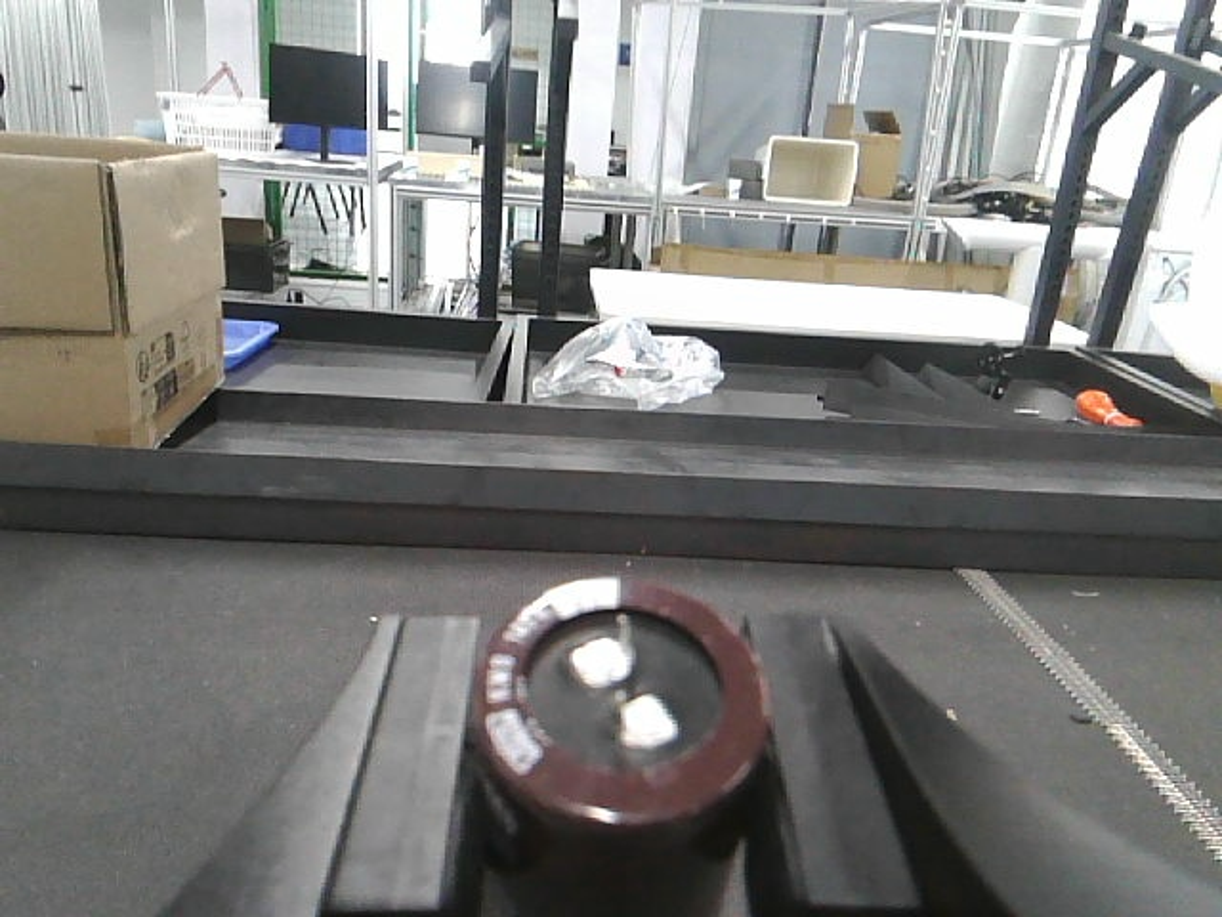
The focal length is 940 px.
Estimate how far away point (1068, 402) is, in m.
1.68
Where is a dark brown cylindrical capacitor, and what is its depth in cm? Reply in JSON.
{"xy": [621, 698], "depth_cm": 8.8}
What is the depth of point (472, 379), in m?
1.55
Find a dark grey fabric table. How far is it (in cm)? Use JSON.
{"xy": [174, 652], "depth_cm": 62.7}
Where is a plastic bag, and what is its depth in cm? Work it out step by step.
Position in the image: (629, 365)
Edges: (549, 358), (721, 369)
Size in the image = sqrt((721 - 549)^2 + (369 - 358)^2) = 172 px
True size ≈ 28.0 cm
Depth = focal length * true size / size in the image = 940 * 28.0 / 172 = 153.0 cm
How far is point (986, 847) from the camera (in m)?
0.07
